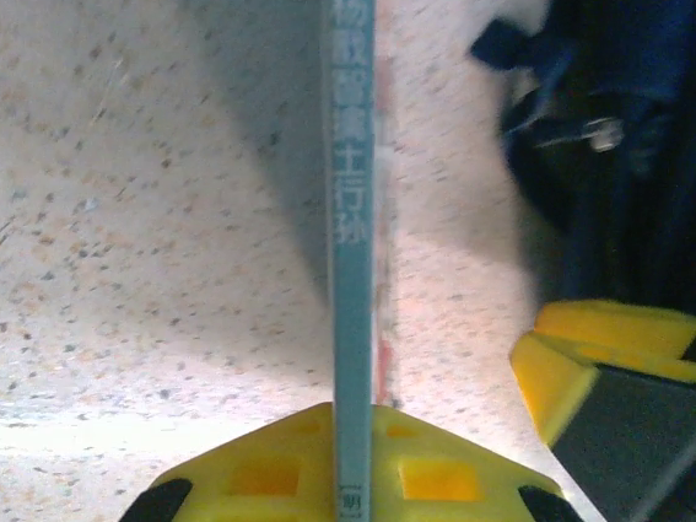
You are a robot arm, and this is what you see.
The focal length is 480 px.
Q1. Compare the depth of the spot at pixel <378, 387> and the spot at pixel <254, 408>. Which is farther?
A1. spot at pixel <378, 387>

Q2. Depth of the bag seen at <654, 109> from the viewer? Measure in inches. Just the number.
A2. 8.5

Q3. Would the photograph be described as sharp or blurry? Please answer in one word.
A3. Blurry

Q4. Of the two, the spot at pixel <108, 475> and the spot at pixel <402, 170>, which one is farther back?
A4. spot at pixel <402, 170>

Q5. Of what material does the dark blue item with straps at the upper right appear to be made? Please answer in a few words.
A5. Woven fabric

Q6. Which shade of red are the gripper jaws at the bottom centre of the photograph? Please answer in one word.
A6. Yellow

